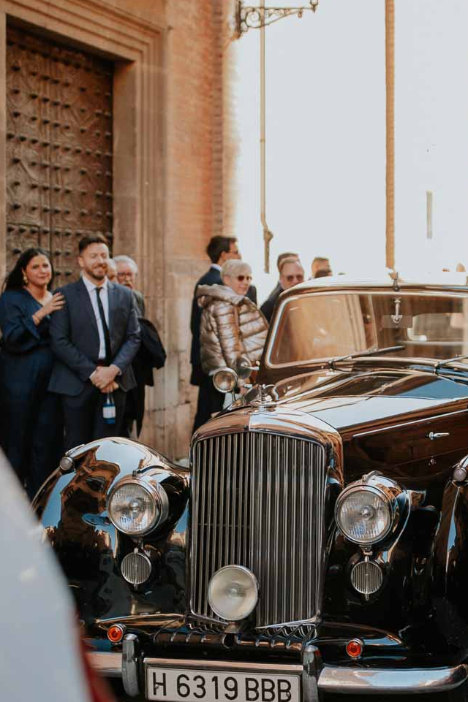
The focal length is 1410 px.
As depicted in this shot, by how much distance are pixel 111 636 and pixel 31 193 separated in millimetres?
7683

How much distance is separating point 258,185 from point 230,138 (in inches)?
46.7

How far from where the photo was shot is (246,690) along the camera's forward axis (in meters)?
5.34

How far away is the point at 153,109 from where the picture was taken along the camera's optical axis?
15.1m

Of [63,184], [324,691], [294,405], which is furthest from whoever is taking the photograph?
[63,184]

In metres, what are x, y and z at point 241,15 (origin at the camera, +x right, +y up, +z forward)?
(0.09, 3.89, 16.75)

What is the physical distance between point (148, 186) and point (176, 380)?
2047mm

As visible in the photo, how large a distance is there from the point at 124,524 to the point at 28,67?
7.89 metres

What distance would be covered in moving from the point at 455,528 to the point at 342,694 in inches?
30.9

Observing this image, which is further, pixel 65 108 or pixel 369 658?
pixel 65 108

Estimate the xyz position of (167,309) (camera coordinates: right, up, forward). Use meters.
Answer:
(-0.69, 0.43, 14.93)

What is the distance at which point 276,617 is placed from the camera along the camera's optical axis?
560 centimetres

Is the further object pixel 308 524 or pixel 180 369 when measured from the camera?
pixel 180 369

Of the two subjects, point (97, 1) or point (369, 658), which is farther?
point (97, 1)

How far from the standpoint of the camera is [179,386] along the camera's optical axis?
15.1m

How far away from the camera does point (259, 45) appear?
1759cm

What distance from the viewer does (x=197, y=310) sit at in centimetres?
1198

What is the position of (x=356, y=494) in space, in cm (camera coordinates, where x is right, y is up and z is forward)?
(48, -56, 551)

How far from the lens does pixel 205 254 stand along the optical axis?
16181 mm

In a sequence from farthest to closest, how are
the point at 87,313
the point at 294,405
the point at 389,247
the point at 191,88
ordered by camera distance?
the point at 389,247 → the point at 191,88 → the point at 87,313 → the point at 294,405

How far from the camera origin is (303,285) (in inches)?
312

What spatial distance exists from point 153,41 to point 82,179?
75.9 inches

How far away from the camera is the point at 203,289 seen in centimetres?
1108
